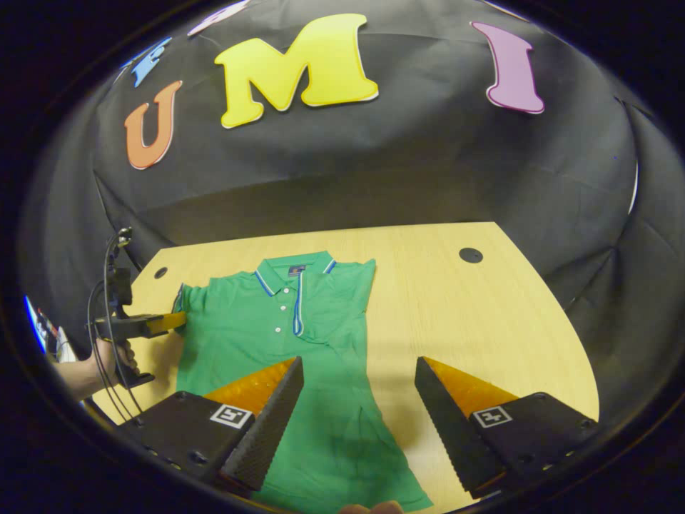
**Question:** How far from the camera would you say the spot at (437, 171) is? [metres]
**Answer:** 0.436

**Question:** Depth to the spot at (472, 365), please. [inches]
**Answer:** 9.8

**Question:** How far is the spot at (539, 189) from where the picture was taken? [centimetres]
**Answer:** 39.6

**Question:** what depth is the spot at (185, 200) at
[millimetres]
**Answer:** 517

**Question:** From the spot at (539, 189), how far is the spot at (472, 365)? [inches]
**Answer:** 20.2

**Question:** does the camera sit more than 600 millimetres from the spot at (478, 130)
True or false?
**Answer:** false

